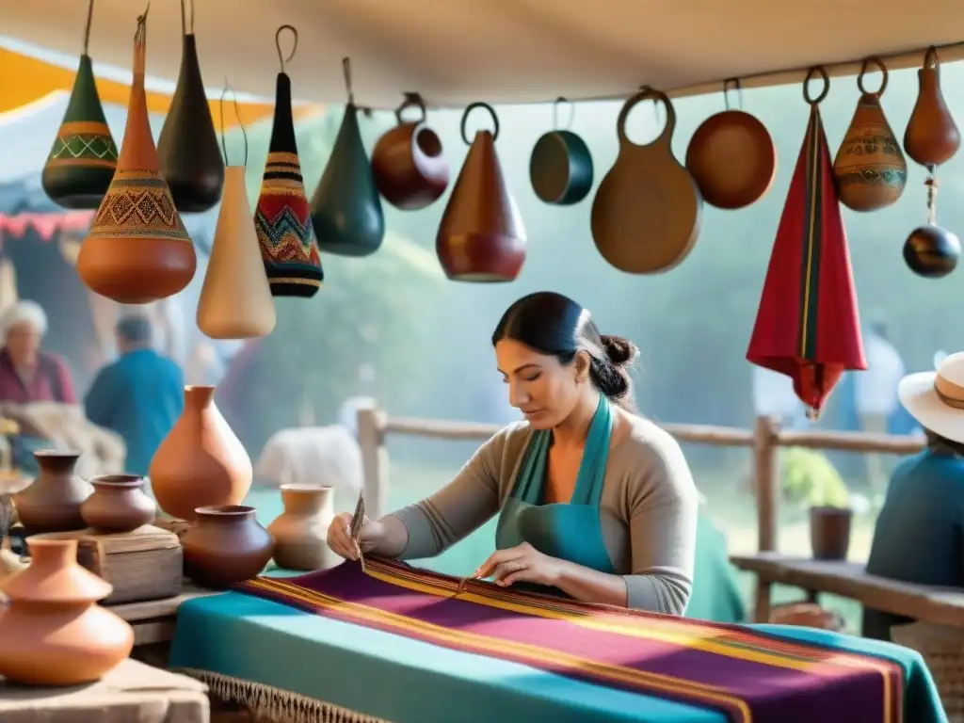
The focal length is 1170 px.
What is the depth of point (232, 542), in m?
2.33
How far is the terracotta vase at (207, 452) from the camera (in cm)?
254.9
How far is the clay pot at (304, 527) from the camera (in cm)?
257.6
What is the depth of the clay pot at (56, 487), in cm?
247.7
